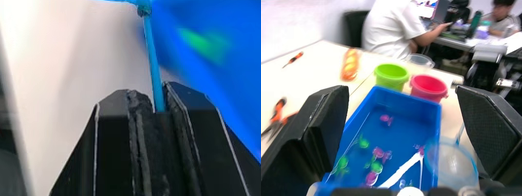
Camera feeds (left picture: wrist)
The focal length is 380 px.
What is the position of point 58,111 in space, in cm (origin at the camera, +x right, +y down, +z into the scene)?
(-5.7, 1.0, 29.9)

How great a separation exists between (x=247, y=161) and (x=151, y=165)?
16 mm

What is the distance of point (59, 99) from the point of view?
0.304 meters

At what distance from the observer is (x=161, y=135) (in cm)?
7.4

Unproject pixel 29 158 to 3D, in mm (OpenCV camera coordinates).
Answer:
(-74, 44, 285)

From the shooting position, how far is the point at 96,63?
12.21 inches

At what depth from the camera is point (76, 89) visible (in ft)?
0.998

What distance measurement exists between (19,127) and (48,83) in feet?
0.136

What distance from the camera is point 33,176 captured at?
0.279 m

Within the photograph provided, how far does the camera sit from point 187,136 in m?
0.070

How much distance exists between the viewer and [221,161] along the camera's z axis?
0.066 metres

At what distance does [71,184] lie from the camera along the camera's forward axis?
2.53 inches

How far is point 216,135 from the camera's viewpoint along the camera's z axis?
0.229ft

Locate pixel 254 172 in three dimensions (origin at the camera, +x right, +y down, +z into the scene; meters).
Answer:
(0.021, 0.012, 0.066)
